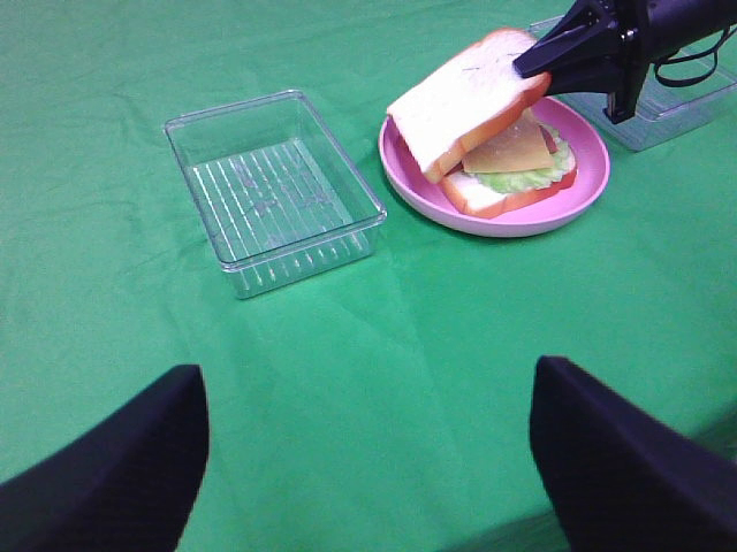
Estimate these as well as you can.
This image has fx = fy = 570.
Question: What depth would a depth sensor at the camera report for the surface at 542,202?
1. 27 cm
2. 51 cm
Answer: 2

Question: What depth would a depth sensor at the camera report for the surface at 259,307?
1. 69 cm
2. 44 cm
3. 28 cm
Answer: 2

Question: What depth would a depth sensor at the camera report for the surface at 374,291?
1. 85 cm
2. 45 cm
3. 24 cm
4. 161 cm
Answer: 2

